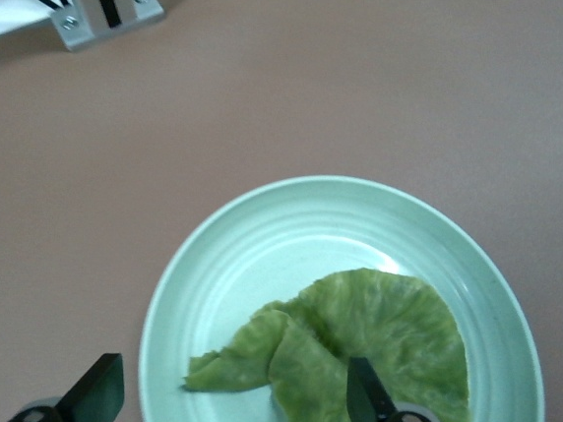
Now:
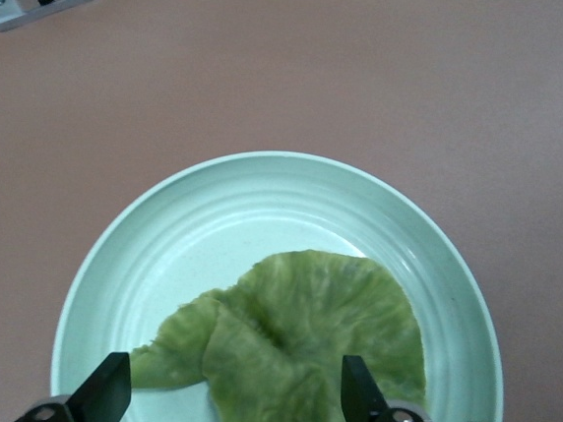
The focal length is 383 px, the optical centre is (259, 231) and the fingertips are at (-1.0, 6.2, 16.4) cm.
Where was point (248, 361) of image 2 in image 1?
[312, 369]
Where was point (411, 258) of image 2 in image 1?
[456, 278]
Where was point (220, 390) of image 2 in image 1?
[284, 393]
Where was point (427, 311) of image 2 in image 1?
[471, 328]
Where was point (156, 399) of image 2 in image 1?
[224, 400]
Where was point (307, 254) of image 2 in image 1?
[361, 272]
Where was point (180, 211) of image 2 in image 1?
[244, 228]
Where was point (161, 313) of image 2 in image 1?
[228, 321]
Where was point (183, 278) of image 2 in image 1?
[247, 290]
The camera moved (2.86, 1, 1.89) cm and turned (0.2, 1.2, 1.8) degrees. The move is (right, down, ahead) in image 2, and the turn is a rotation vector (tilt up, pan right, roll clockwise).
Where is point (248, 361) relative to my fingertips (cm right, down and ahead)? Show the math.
Match in image 1: (312, 369)
Lens distortion: small
With the camera's turn undone = (312, 369) rotated by (-0.2, -1.2, -1.8) degrees = (308, 369)
Disparity in x = 308 - 248 = 60 px
Pixels from centre = 308 - 259 = 49 px
Depth = (focal length × move right - pixels from centre × move ahead) / disparity = (383 × 2.86 - 49 × 1.89) / 60 = (1095.38 - 92.61) / 60 = 1002.77 / 60 = 16.7 cm
Right of the camera = (x - centre x) × depth / focal length = (248 - 259) × 16.7 / 383 = -0.5 cm
Down from the camera = (y - centre y) × depth / focal length = (361 - 231) × 16.7 / 383 = 5.7 cm
From the fingertips = (right, down, depth) - fingertips = (-0.5, 5.7, 16.7) - (-1.0, 6.2, 16.4) = (0.5, -0.5, 0.3) cm
Is that point where the fingertips would close? yes
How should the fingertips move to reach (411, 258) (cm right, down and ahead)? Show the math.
Match in image 1: (456, 278)
Lens distortion: small
With the camera's turn undone = (456, 278) rotated by (-0.2, -1.2, -1.8) degrees = (447, 273)
Disparity in x = 447 - 411 = 36 px
Pixels from centre = 447 - 259 = 188 px
Depth = (focal length × move right - pixels from centre × move ahead) / disparity = (383 × 2.86 - 188 × 1.89) / 36 = (1095.38 - 355.32) / 36 = 740.06 / 36 = 20.6 cm
Right of the camera = (x - centre x) × depth / focal length = (411 - 259) × 20.6 / 383 = 8.2 cm
Down from the camera = (y - centre y) × depth / focal length = (258 - 231) × 20.6 / 383 = 1.5 cm
From the fingertips = (right, down, depth) - fingertips = (8.2, 1.5, 20.6) - (-1.0, 6.2, 16.4) = (9.2, -4.7, 4.2) cm
Is that point where the fingertips would close? no
